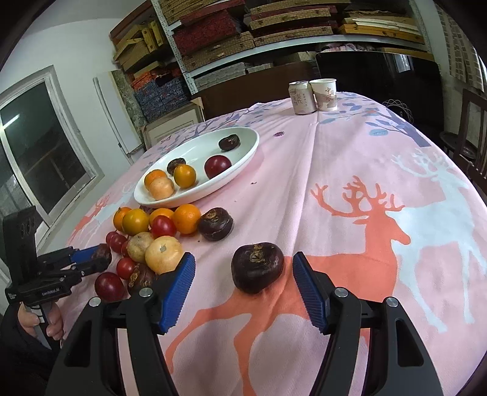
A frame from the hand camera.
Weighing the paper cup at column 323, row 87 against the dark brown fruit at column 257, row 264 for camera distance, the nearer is the dark brown fruit.
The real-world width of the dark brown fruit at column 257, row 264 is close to 4 cm.
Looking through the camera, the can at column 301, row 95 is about 41 cm away.
